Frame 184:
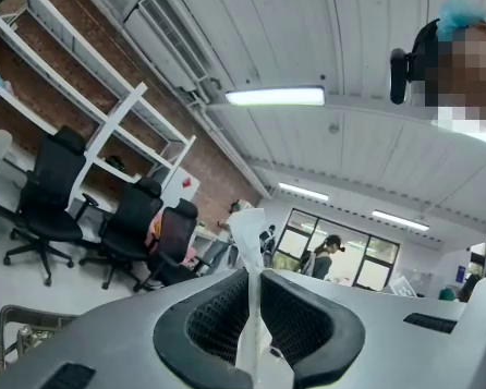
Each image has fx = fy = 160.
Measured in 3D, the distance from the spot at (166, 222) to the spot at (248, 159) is 3.1 m.
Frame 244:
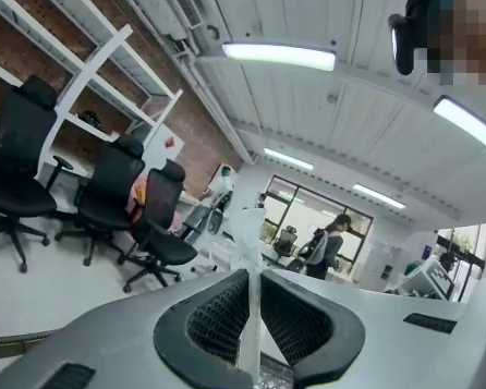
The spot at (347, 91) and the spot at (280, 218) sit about 4.1 m from each other.
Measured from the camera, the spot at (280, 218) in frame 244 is 5.2 m away.
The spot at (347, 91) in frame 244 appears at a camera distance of 1.6 m.
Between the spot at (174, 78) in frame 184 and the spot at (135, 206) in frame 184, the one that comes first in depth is the spot at (135, 206) in frame 184.
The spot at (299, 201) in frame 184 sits 5.3 m from the camera.
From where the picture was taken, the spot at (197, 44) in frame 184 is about 1.6 m away.
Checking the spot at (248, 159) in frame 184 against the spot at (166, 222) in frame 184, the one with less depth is the spot at (166, 222) in frame 184.
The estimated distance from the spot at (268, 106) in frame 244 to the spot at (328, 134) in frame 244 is 1.2 m.
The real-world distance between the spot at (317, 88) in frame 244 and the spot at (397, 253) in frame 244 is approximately 4.6 m.
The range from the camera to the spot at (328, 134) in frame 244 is 2.6 m.
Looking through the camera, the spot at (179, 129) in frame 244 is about 2.9 m away.
